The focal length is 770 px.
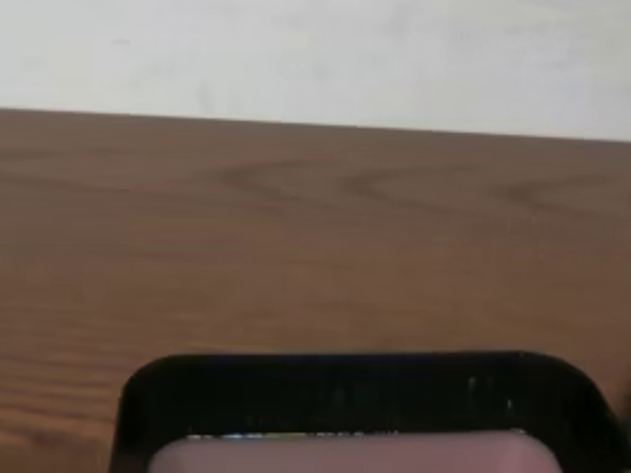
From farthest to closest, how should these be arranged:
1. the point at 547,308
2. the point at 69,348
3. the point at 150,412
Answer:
the point at 547,308 → the point at 69,348 → the point at 150,412

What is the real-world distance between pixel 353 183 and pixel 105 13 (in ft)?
0.737

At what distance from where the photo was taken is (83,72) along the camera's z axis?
0.587 m

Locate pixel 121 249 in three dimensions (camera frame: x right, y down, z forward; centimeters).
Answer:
(-11.3, 0.8, 44.3)

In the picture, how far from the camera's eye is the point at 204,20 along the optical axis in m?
0.567

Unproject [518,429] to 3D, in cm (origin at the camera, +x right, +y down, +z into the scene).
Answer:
(8.8, 8.3, 33.6)

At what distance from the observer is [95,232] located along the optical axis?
0.457 metres

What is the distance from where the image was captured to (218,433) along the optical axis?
321 millimetres

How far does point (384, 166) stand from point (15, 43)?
0.294 m

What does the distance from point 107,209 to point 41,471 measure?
213 mm

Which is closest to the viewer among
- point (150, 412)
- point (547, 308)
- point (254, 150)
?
point (150, 412)

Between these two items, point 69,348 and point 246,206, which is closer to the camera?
point 69,348

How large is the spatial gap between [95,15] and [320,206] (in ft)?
0.749

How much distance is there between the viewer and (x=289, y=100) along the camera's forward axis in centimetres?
60.2

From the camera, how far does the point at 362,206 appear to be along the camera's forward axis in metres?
0.507

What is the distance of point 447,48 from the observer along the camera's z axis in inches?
22.99

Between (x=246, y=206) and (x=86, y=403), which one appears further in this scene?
(x=246, y=206)

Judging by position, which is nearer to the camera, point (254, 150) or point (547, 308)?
point (547, 308)

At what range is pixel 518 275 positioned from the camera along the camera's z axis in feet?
1.473

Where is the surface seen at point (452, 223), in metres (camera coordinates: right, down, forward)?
(0.087, -0.008, 0.496)

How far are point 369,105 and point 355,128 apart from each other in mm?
22

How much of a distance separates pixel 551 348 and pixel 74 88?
406mm

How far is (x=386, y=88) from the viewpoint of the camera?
60.0 cm
